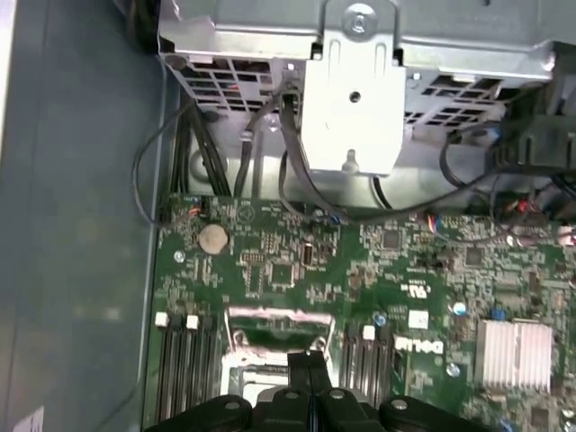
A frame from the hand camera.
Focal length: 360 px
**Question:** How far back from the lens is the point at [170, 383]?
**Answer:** approximately 24.4 centimeters

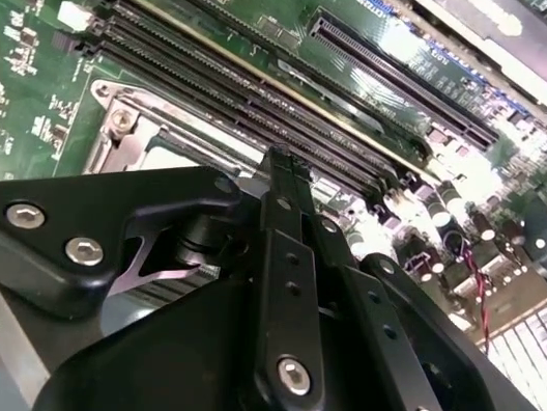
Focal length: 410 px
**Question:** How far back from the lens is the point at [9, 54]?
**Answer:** approximately 15.6 centimeters

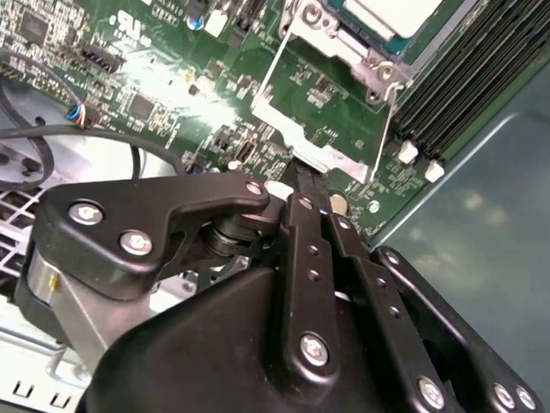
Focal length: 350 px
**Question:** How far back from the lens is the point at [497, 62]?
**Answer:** approximately 17.4 centimeters

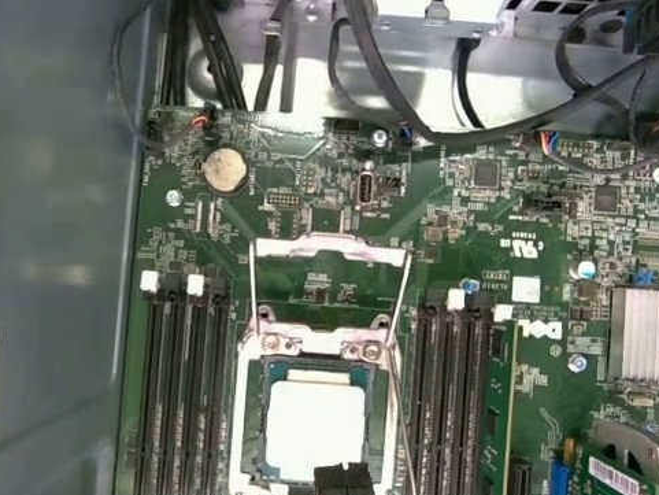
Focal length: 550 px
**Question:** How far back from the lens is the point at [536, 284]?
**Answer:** approximately 25.7 centimeters

